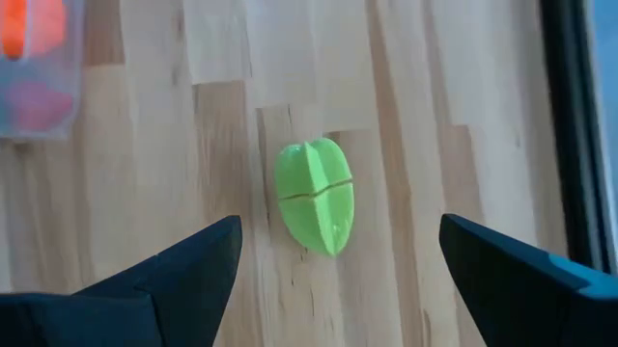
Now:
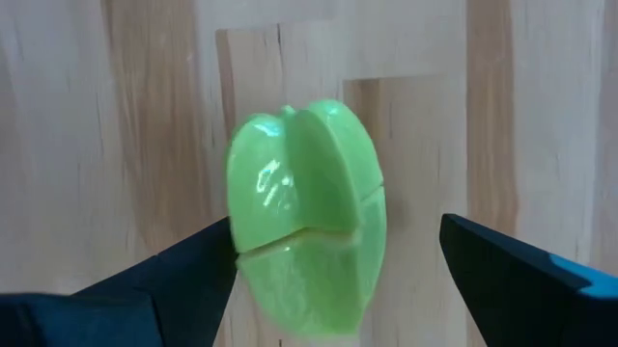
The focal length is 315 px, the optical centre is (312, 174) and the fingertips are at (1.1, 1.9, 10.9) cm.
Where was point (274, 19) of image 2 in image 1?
[287, 102]
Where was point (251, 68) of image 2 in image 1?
[275, 126]
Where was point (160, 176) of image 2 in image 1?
[221, 185]
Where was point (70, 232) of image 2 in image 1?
[159, 222]
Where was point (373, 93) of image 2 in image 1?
[337, 138]
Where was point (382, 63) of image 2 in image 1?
[340, 123]
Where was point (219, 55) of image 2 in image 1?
[257, 120]
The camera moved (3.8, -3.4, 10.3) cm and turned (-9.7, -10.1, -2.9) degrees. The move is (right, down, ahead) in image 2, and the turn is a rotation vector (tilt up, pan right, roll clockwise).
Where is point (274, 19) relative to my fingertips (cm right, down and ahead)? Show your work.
Match in image 1: (287, 102)
Lens distortion: small
With the camera's turn undone = (287, 102) rotated by (9.7, 10.1, 2.9) degrees = (348, 43)
Shift in x = 348 - 274 = 74 px
Pixels from centre = 348 - 312 = 36 px
Depth = (focal length × move right - pixels from centre × move ahead) / shift = (315 × 3.8 - 36 × 10.3) / 74 = (1197 - 370.8) / 74 = 826.2 / 74 = 11.2 cm
Right of the camera = (x - centre x) × depth / focal length = (274 - 312) × 11.2 / 315 = -1.4 cm
Down from the camera = (y - centre y) × depth / focal length = (19 - 174) × 11.2 / 315 = -5.5 cm
From the fingertips = (right, down, depth) - fingertips = (-1.4, -5.5, 11.2) - (1.1, 1.9, 10.9) = (-2.5, -7.4, 0.3) cm
Is that point where the fingertips would close? no
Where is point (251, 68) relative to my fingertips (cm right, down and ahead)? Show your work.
Match in image 1: (275, 126)
Lens distortion: small
With the camera's turn undone = (275, 126) rotated by (9.7, 10.1, 2.9) degrees = (334, 69)
Shift in x = 334 - 251 = 83 px
Pixels from centre = 334 - 312 = 22 px
Depth = (focal length × move right - pixels from centre × move ahead) / shift = (315 × 3.8 - 22 × 10.3) / 83 = (1197 - 226.6) / 83 = 970.4 / 83 = 11.7 cm
Right of the camera = (x - centre x) × depth / focal length = (251 - 312) × 11.7 / 315 = -2.3 cm
Down from the camera = (y - centre y) × depth / focal length = (68 - 174) × 11.7 / 315 = -3.9 cm
From the fingertips = (right, down, depth) - fingertips = (-2.3, -3.9, 11.7) - (1.1, 1.9, 10.9) = (-3.4, -5.8, 0.8) cm
Is that point where the fingertips would close? no
